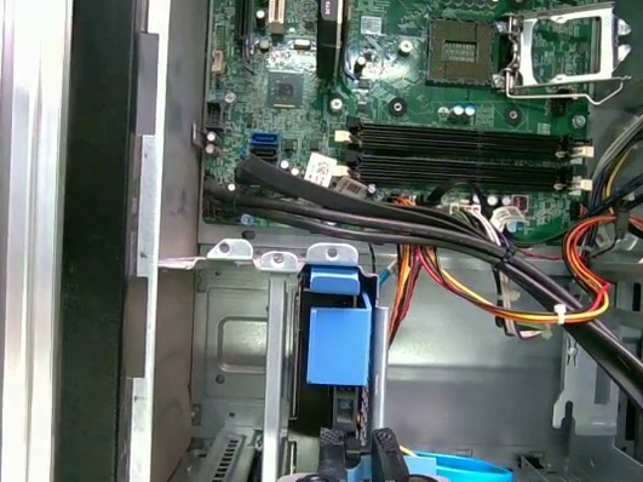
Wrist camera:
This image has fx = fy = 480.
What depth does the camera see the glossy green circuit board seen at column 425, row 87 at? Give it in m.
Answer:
Around 0.30 meters.
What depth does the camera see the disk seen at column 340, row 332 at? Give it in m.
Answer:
Around 0.16 meters.
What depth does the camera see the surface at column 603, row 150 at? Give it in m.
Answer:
Around 0.32 meters.
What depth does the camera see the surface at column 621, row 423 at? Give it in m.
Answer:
Around 0.30 meters.
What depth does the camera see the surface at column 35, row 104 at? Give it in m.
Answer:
Around 0.32 meters.
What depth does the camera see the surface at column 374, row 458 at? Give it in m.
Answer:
Around 0.14 meters.
